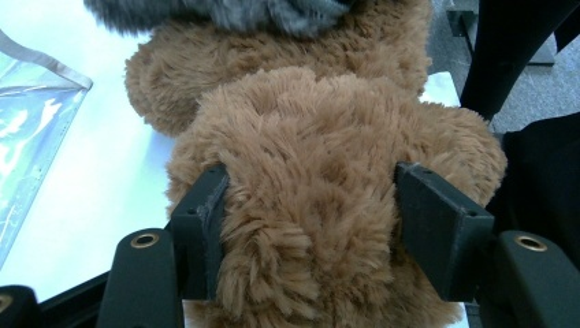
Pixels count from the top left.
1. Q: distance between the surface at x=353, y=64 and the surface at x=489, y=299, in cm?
about 11.7 cm
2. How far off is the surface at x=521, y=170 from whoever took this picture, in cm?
about 27.8 cm
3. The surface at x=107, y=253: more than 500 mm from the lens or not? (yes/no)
no
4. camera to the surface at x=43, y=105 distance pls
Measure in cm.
about 25.4 cm
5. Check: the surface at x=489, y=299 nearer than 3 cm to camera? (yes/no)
no
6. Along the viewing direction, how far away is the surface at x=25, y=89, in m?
about 0.263 m
